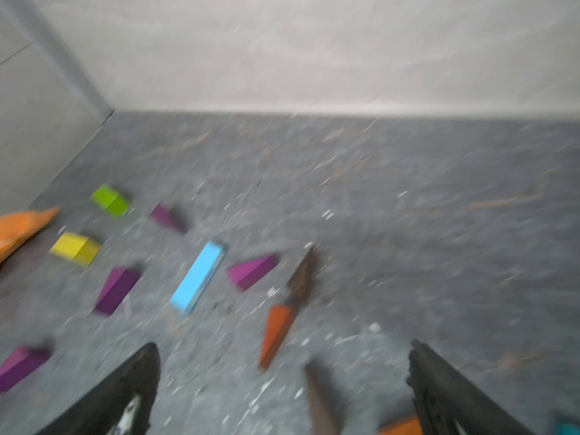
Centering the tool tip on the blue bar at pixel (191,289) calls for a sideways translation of 13.1 cm to the left.
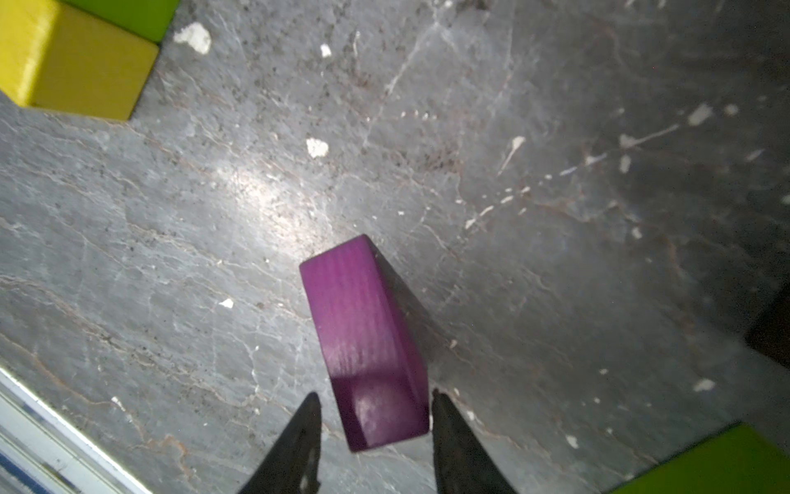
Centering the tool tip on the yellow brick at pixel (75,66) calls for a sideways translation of 8.8 cm to the left.
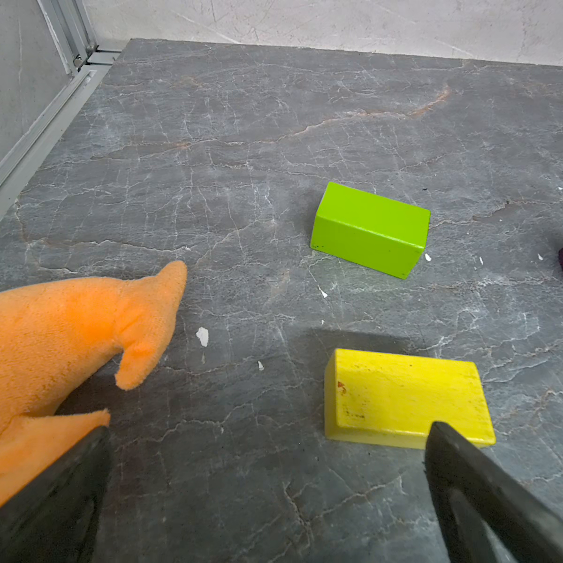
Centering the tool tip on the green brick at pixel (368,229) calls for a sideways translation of 5.4 cm to the right.
